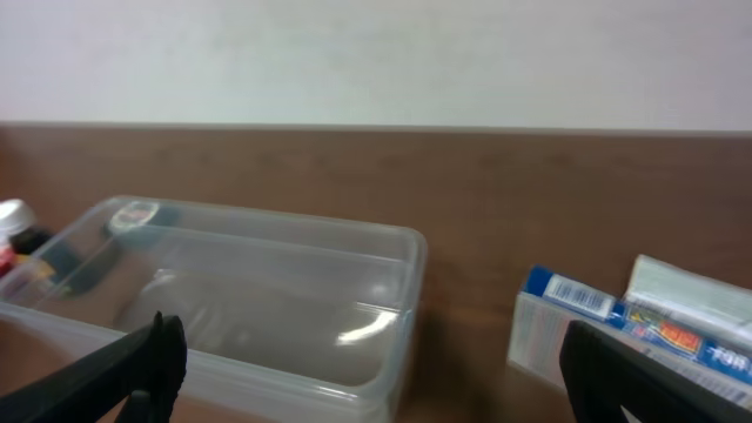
With the gripper as reference, the container at (288, 288) sits to the left.
From the viewpoint of this photo, the container at (288, 288) is 37 cm away.
